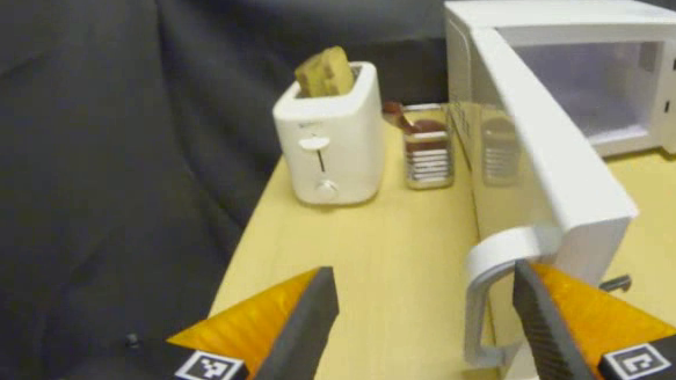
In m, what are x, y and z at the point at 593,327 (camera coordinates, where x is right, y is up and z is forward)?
(0.073, -0.054, 0.089)

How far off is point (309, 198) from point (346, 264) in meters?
0.139

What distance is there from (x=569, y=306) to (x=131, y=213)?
2.649 feet

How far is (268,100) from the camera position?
0.843 meters

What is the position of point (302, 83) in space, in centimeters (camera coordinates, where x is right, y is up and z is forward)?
(-5.6, 17.0, 51.4)

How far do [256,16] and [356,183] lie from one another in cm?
48.8

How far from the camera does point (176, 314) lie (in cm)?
82.7

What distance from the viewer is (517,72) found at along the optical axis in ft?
0.825

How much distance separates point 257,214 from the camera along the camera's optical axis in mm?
578

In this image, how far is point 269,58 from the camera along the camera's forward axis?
0.773 meters

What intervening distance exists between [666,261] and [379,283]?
0.364 metres

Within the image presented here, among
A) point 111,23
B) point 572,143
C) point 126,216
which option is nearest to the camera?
point 572,143

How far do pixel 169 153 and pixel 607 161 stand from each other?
91.9 centimetres

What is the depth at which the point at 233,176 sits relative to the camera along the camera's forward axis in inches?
39.66

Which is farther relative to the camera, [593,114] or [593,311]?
[593,114]

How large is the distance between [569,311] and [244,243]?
0.475 m

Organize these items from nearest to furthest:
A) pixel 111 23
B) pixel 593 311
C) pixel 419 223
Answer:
pixel 593 311
pixel 419 223
pixel 111 23

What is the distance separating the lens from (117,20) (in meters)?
0.603

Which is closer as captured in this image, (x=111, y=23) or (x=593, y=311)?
(x=593, y=311)

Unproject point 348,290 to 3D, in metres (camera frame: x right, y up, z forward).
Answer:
(0.007, -0.137, 0.432)

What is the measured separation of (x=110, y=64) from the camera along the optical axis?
0.617m

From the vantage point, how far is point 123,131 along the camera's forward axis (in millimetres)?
683

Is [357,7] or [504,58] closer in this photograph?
[504,58]
